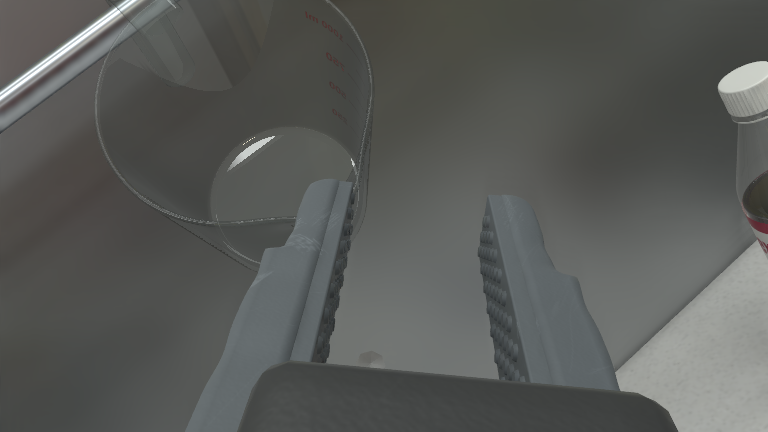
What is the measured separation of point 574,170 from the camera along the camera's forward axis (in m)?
0.530

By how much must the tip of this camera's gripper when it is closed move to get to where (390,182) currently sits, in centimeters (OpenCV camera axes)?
(-0.4, -2.5, 31.4)

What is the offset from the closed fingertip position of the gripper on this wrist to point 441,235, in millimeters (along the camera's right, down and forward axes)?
(35, 14, 335)

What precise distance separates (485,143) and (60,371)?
33.3 cm

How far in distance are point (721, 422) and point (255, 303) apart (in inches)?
18.83

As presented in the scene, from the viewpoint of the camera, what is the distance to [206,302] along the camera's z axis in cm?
45.6

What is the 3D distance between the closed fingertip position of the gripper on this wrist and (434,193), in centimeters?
32.8

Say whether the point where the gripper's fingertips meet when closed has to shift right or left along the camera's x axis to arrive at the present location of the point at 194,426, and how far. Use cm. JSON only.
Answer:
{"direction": "left", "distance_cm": 3.3}

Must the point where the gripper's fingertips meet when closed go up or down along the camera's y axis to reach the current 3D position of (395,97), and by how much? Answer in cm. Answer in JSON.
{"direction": "up", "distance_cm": 8.4}

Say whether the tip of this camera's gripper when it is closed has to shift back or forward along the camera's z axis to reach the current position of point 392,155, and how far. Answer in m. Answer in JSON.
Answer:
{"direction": "forward", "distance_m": 0.310}

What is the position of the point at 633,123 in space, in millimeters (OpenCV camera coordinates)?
(202, -75, 540)

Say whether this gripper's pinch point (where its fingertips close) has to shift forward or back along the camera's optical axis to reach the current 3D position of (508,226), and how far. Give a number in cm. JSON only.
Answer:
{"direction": "back", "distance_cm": 2.0}

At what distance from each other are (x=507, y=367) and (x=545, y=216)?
0.429m

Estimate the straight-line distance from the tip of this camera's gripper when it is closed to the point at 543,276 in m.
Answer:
0.048

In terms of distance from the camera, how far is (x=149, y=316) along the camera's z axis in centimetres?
44.5

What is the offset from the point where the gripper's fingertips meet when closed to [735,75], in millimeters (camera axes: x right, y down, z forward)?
(200, -84, 228)

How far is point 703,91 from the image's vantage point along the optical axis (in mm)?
556

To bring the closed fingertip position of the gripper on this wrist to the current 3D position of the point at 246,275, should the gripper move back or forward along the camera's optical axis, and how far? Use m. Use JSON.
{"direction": "forward", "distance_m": 0.293}

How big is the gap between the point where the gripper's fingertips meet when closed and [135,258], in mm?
318

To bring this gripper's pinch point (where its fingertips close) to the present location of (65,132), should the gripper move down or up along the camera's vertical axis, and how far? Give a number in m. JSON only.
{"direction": "up", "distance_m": 0.051}
